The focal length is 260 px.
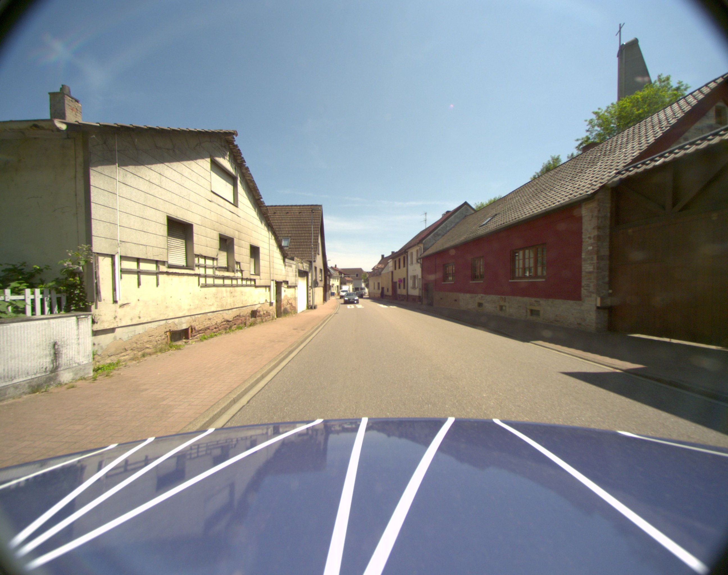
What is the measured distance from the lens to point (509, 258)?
40.9 ft

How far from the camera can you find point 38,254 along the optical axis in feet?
14.1

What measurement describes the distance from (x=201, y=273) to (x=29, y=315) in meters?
3.59

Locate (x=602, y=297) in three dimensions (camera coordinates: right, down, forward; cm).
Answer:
(763, 24, 822)

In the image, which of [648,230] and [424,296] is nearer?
[648,230]

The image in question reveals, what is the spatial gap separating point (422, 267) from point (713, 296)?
19932 millimetres

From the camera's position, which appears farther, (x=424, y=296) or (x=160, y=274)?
(x=424, y=296)

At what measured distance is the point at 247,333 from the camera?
941 centimetres

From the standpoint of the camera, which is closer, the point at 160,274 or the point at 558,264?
the point at 160,274

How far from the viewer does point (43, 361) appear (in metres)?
3.63

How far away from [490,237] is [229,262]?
41.8 ft

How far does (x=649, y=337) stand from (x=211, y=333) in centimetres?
1262

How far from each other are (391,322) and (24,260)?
1114cm

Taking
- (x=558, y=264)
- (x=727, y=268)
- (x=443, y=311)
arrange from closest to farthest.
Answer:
(x=727, y=268), (x=558, y=264), (x=443, y=311)

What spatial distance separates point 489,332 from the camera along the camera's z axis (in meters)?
9.83

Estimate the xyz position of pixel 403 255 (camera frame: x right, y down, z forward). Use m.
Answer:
(4.91, -4.52, 33.20)

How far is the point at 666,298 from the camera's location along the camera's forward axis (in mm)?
6700

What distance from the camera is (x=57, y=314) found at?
4237 millimetres

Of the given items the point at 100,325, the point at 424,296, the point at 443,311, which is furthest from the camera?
the point at 424,296

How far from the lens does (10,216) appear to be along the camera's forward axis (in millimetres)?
4267

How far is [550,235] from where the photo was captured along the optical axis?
10.0 m

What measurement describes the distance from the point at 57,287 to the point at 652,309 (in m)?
13.4

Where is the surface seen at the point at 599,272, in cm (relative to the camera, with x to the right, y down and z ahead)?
(749, -57, 817)
